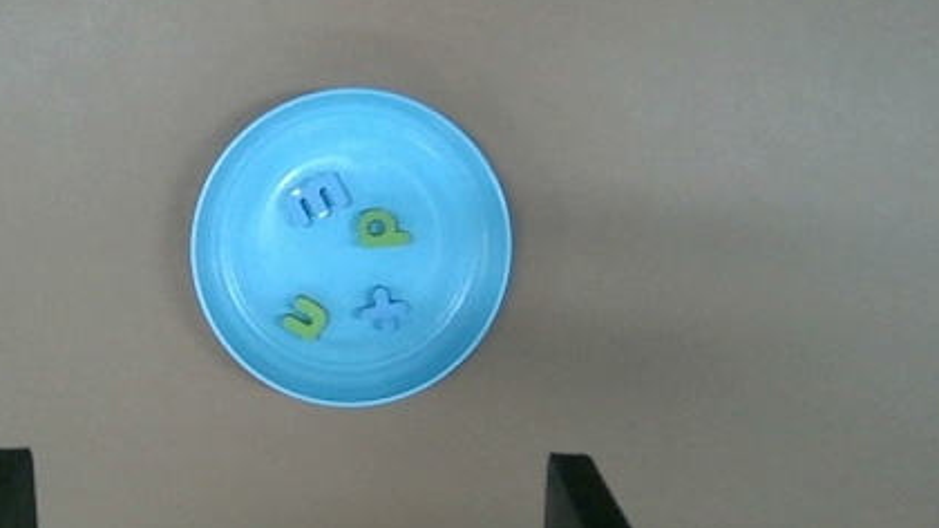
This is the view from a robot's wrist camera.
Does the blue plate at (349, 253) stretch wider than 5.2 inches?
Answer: yes
